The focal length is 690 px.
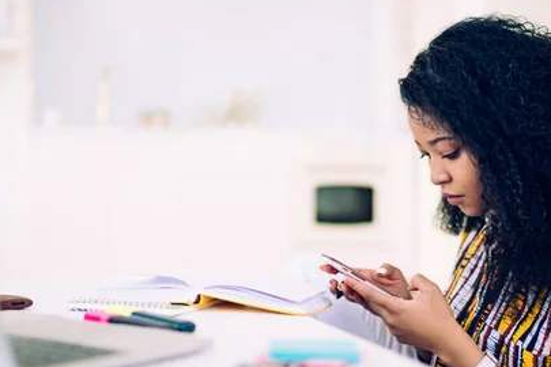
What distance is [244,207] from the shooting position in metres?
3.53

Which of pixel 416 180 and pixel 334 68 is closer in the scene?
pixel 416 180

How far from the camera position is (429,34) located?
3.74 metres

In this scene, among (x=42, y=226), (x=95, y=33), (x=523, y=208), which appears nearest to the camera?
(x=523, y=208)

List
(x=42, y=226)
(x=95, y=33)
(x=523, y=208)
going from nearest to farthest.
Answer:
(x=523, y=208), (x=42, y=226), (x=95, y=33)

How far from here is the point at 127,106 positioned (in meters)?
3.97

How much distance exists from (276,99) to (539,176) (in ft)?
11.0

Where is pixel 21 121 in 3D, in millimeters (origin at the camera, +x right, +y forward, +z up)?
(-1256, 3413, 305)

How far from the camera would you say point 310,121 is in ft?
14.1

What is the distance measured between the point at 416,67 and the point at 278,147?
2.56 metres

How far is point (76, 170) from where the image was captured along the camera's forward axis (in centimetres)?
335

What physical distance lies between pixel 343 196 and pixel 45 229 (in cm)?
151

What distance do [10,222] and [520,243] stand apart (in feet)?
9.54

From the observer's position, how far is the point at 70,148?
11.0ft

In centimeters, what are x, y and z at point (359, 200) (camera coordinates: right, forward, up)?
(44, 366, -9)

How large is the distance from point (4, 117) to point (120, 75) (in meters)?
0.77

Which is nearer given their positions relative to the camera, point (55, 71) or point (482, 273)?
point (482, 273)

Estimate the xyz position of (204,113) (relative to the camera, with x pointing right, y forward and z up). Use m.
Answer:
(-0.42, 4.09, 0.41)

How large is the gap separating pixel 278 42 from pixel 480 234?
325 cm

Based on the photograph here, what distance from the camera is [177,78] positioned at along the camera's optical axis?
406 centimetres

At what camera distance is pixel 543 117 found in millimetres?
921

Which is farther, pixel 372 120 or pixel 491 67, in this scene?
pixel 372 120

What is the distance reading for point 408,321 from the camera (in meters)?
0.76
